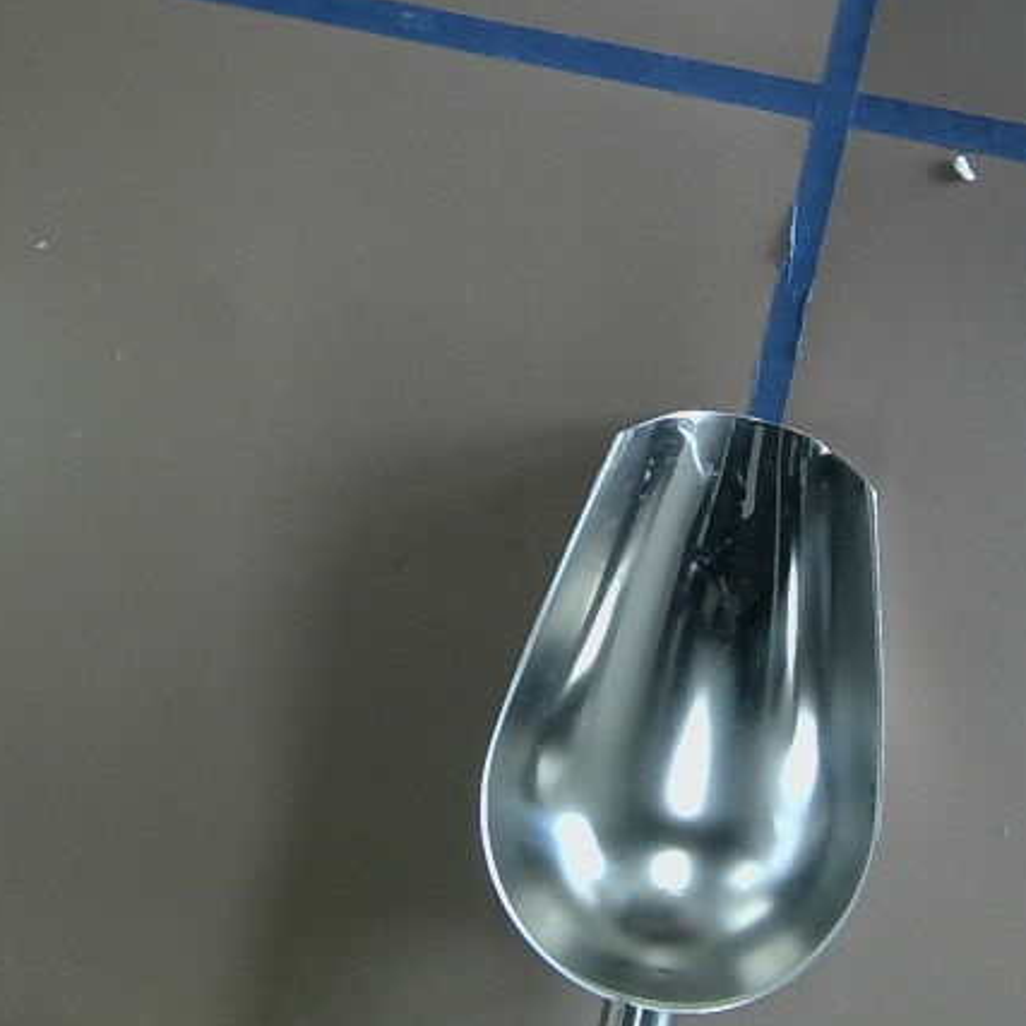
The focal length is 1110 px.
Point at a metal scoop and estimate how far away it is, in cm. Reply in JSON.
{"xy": [681, 794], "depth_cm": 27.5}
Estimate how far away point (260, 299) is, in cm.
31.6
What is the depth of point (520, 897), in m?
0.269
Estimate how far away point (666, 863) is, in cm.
27.3
